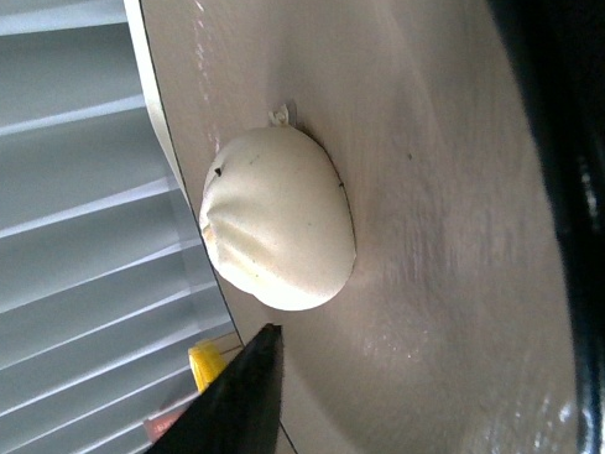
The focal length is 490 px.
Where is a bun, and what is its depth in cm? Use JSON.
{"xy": [277, 217], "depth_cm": 13.0}
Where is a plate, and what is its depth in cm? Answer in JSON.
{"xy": [437, 235], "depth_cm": 10.3}
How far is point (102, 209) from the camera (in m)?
0.76
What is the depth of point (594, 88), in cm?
8.7
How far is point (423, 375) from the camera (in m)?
0.13
